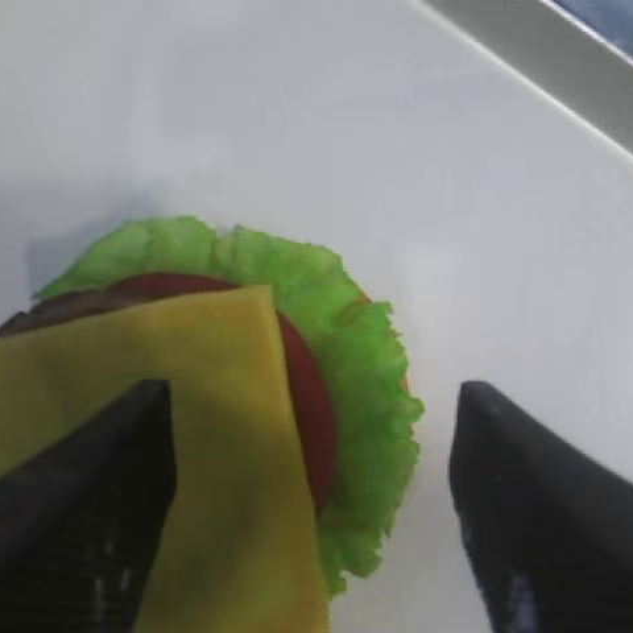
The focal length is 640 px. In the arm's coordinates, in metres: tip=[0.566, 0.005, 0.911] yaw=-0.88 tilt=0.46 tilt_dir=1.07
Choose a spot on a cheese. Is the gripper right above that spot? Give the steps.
Cheese: pixel (236, 567)
Going straight down, the gripper lands at: (340, 404)
Error right in the image ~ -0.021 m
Error up in the image ~ -0.035 m
Image right, in the arm's axes = (cos(yaw), sin(yaw)) = (cos(-0.88), sin(-0.88)) = (0.637, -0.771)
Image up, in the arm's axes = (-sin(yaw), cos(yaw)) = (0.771, 0.637)
Move = error right * image right + error up * image up = -0.021 * (0.637, -0.771) + (-0.035) * (0.771, 0.637) = (-0.040, -0.006) m
Target = tip + move = (0.566, 0.005) + (-0.040, -0.006) = (0.526, -0.001) m
Distance to move = sqrt((-0.040)**2 + (-0.006)**2) = 0.040 m
Lined up (within 0.02 m)? 0.040 >= 0.02, so no
